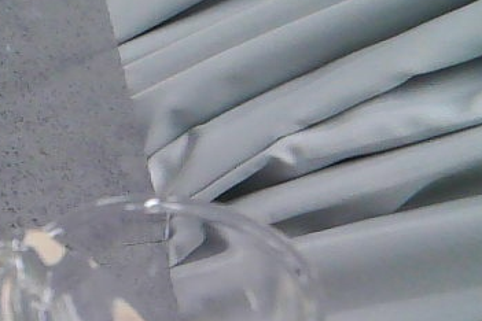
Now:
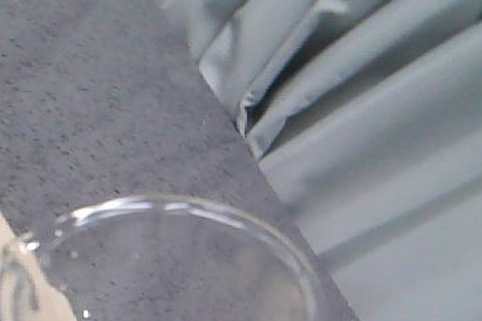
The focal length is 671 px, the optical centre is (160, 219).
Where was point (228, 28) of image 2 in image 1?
[185, 138]
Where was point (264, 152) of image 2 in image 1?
[179, 261]
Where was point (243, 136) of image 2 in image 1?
[166, 241]
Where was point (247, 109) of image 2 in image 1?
hidden
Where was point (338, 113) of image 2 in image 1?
hidden
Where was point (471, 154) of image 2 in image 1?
[360, 320]
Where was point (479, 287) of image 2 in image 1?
out of view
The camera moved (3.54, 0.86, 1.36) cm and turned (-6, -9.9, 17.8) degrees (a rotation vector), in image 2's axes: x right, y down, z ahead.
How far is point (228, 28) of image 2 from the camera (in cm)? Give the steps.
Match in image 1: (185, 138)
Lens distortion: small
With the camera's turn undone = (185, 138) rotated by (6, 9.9, -17.8) degrees = (264, 42)
Parallax in x = 264 - 228 = 36 px
Pixels from centre = 264 - 160 = 104 px
Depth = (focal length · move right - pixels from centre · move ahead) / parallax = (671 · 3.54 - 104 · 1.36) / 36 = (2375.34 - 141.44) / 36 = 2233.9 / 36 = 62.1 cm
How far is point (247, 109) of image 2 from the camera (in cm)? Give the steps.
Match in image 1: hidden, so can't triangulate
Estimated depth ≈ 61.8 cm
